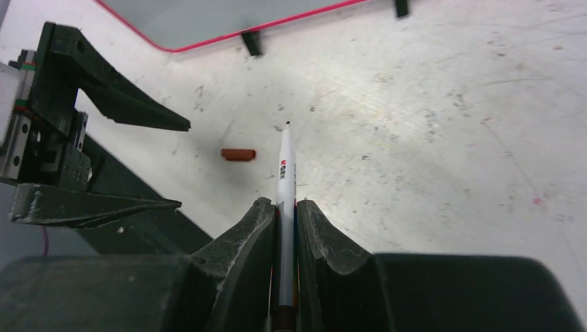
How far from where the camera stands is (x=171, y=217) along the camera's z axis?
1.281 feet

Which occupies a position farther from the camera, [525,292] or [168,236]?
[168,236]

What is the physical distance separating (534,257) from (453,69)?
0.18m

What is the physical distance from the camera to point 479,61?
26.9 cm

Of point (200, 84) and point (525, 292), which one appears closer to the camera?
point (525, 292)

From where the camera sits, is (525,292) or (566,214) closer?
(525,292)

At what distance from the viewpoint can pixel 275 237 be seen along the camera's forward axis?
122 mm

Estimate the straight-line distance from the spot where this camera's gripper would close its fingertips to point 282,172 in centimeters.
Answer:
1.8

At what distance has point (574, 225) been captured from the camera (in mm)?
241

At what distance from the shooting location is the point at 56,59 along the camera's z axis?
188 mm

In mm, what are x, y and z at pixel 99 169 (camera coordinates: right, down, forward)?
(-285, 5, 442)

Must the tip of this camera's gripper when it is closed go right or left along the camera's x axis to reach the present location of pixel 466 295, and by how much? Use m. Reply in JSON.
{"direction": "right", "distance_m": 0.021}

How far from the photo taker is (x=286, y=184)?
0.496 ft

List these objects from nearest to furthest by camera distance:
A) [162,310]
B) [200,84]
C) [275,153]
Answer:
[162,310] → [275,153] → [200,84]

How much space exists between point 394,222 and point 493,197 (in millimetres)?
87

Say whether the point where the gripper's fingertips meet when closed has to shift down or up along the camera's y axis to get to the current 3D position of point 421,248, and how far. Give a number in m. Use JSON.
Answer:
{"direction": "down", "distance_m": 0.060}

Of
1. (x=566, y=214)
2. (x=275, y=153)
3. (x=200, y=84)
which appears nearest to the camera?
(x=566, y=214)

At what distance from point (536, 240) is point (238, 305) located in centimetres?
29.4

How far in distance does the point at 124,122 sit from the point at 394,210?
26.7 centimetres

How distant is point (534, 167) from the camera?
25.2 cm

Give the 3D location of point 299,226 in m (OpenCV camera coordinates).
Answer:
(0.003, 0.023, 0.114)

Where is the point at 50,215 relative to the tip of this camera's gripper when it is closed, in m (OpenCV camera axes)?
(-0.137, 0.011, 0.023)

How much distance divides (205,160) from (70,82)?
179 millimetres

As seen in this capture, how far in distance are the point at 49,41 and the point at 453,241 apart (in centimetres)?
34.2

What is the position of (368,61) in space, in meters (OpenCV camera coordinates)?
(0.079, -0.107, 0.305)

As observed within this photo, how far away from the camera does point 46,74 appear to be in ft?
0.60

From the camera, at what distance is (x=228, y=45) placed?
36.8 centimetres
